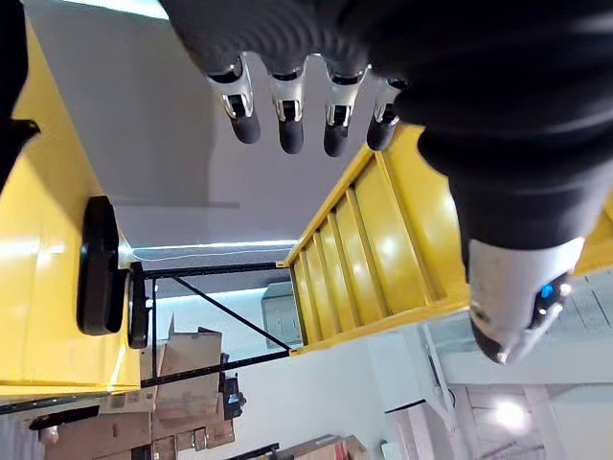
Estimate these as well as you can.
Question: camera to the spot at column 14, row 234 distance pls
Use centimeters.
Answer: Somewhere near 30.9 centimeters.

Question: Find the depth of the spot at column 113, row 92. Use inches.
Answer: Looks like 32.5 inches.

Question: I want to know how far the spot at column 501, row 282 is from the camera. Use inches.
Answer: The depth is 2.8 inches.

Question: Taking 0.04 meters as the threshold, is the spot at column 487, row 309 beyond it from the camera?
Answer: yes

